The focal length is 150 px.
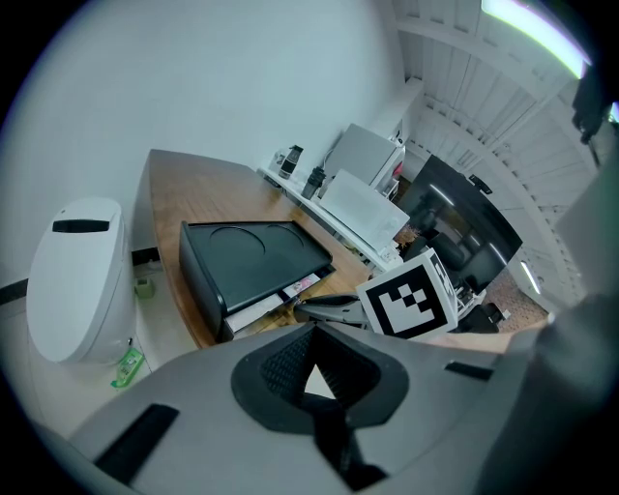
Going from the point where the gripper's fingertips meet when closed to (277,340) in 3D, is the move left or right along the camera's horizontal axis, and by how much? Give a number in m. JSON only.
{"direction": "left", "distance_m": 0.029}

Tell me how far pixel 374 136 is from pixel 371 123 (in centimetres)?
70.6

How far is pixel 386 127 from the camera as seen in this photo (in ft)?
4.589

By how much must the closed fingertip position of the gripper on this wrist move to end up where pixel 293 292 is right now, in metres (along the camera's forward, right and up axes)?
(0.095, -0.035, -0.008)

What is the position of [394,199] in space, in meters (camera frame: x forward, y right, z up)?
(4.053, 2.500, 1.538)

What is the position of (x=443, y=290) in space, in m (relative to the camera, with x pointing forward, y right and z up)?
(0.086, 0.098, -0.031)

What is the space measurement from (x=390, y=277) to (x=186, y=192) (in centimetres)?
50.7

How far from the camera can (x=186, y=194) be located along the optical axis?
0.319 m

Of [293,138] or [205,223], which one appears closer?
[205,223]

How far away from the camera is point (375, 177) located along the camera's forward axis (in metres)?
1.101

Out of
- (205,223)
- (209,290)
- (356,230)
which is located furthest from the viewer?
(356,230)

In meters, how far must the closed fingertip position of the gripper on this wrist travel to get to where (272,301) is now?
0.087

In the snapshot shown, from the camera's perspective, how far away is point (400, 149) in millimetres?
949

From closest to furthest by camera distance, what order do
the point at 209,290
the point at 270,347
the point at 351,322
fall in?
the point at 270,347 → the point at 209,290 → the point at 351,322

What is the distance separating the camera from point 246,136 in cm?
70.3

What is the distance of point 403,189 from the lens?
384.1 centimetres

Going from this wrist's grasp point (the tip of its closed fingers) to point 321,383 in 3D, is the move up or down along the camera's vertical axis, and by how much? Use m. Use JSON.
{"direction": "down", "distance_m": 0.146}

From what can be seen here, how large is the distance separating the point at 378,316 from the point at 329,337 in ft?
0.174

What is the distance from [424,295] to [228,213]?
444 mm

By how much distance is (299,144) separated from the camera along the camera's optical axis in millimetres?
1017

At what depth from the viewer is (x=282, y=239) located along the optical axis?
27.7 cm

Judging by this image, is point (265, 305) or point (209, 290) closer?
point (209, 290)

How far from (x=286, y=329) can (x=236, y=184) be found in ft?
2.106

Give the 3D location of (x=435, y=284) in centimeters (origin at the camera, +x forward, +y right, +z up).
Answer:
(9.0, 9.2, -2.6)

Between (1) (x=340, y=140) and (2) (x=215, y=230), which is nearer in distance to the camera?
(2) (x=215, y=230)

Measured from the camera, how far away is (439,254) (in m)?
0.900

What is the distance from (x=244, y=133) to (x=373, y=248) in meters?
1.006
